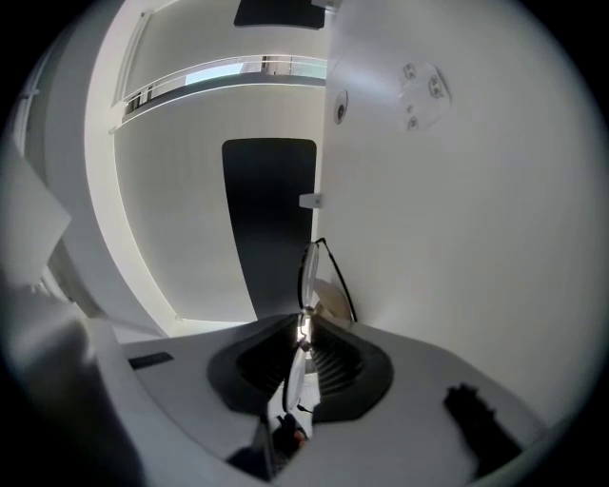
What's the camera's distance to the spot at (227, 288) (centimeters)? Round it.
72 cm.
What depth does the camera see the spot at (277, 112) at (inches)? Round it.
16 in.
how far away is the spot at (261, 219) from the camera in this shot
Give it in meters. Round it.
0.39 m.
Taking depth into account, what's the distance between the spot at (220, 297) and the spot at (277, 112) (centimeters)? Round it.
94 cm.
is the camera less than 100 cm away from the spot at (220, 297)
Yes.
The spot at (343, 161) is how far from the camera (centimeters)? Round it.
23 cm.
